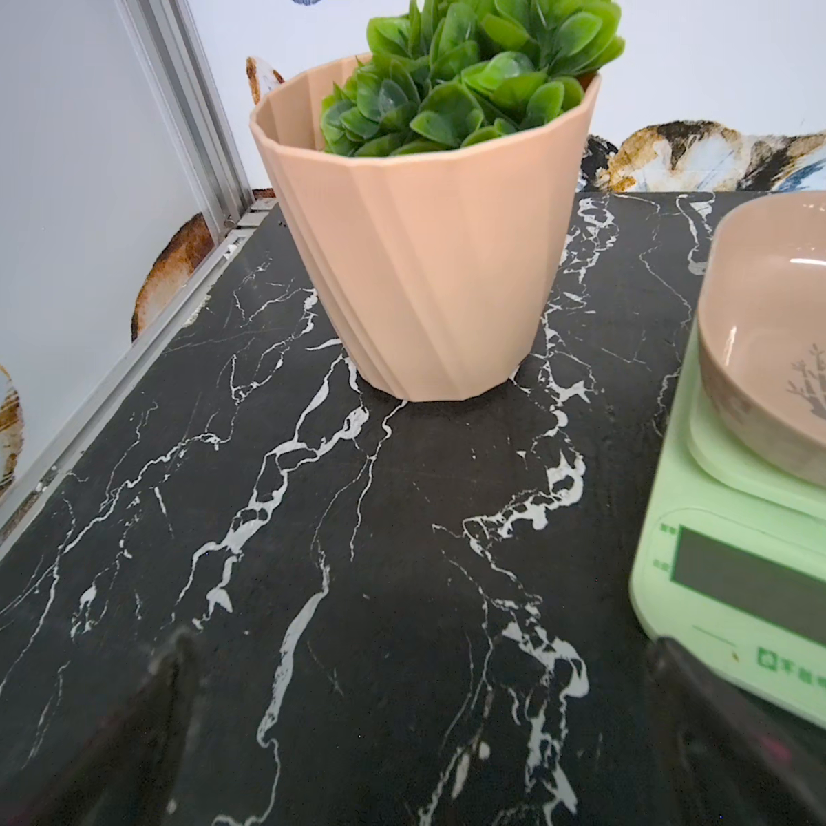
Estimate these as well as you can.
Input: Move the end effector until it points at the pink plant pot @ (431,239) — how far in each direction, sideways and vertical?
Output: Right 0.3 cm / up 6.4 cm
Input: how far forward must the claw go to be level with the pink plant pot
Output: 10.0 cm
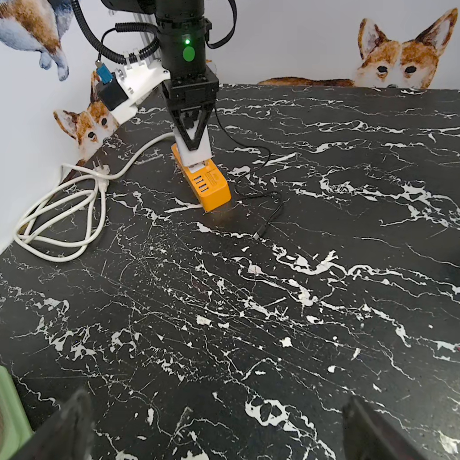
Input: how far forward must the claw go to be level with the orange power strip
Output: 39.1 cm
